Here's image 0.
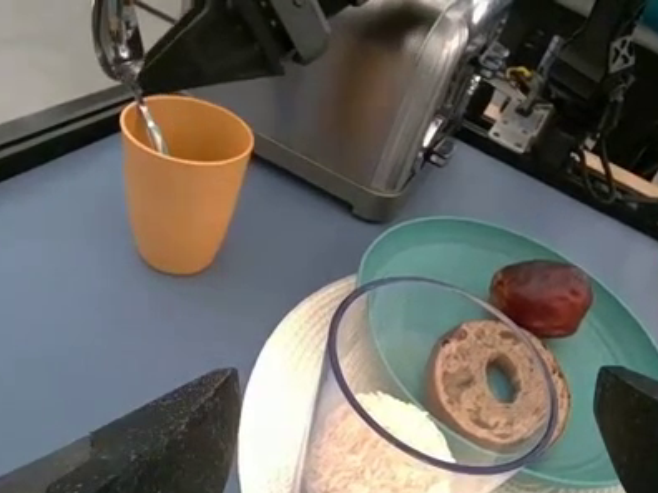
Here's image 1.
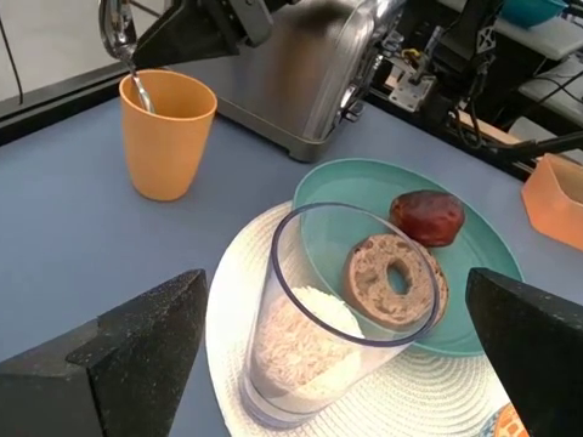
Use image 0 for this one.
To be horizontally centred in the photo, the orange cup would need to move right.
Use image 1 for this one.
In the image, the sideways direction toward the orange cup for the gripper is left.
